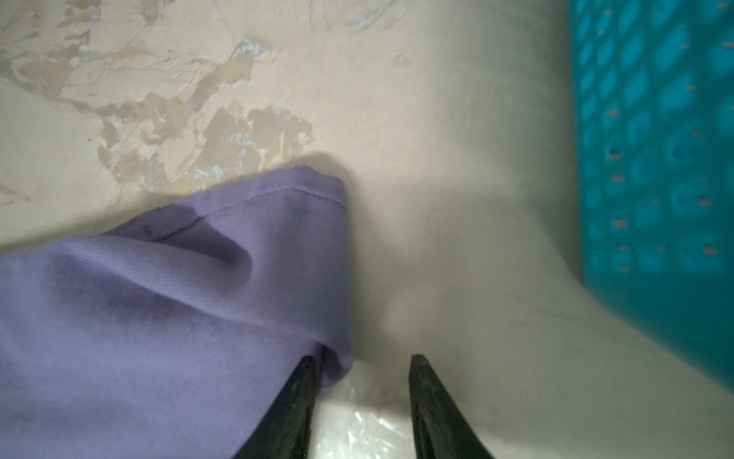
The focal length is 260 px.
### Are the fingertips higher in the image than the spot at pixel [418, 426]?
Yes.

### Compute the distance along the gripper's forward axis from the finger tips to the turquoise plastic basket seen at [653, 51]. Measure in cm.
About 1.3 cm.

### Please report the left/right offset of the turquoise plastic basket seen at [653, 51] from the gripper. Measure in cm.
7.2 cm to the right.

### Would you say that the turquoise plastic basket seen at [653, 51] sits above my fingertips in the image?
Yes.

